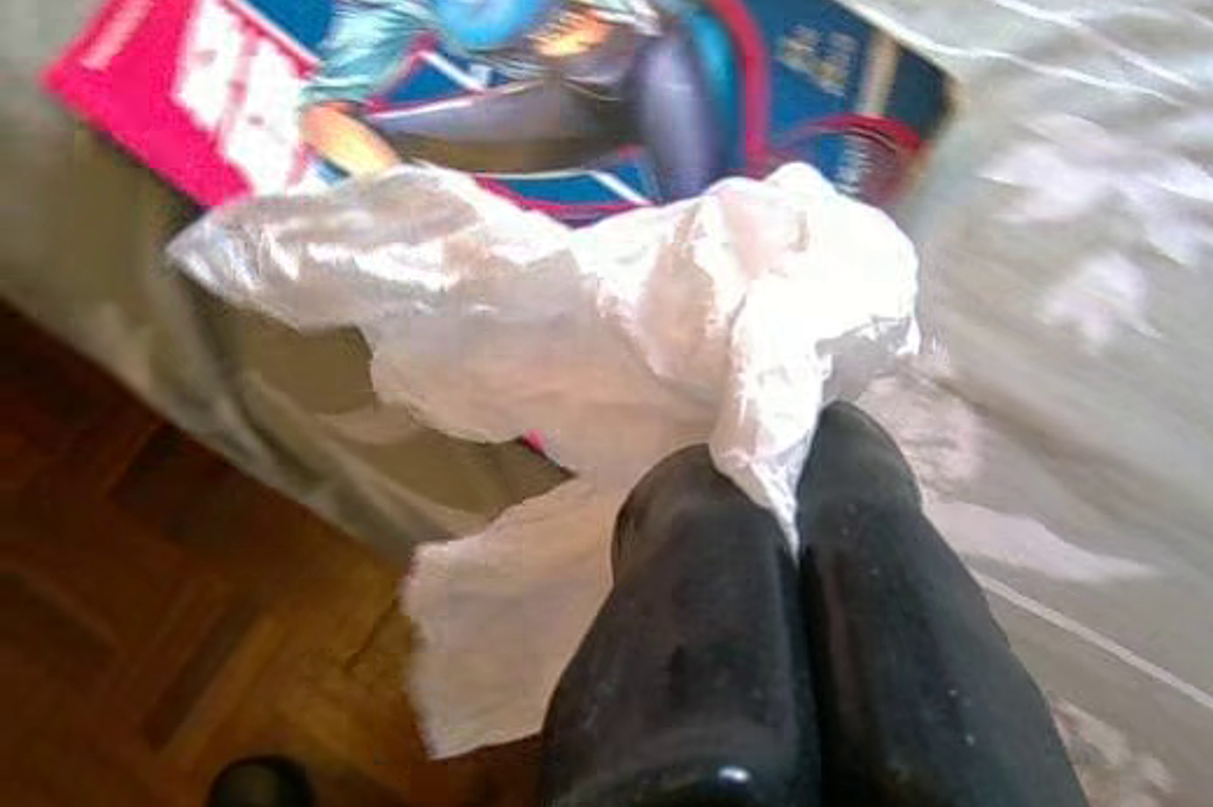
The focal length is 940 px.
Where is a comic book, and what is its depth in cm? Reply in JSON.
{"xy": [593, 99], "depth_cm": 24.8}
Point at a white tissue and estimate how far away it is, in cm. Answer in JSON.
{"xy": [635, 337], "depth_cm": 9.8}
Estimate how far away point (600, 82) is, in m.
0.248
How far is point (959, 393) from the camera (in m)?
0.259
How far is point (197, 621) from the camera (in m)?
0.707
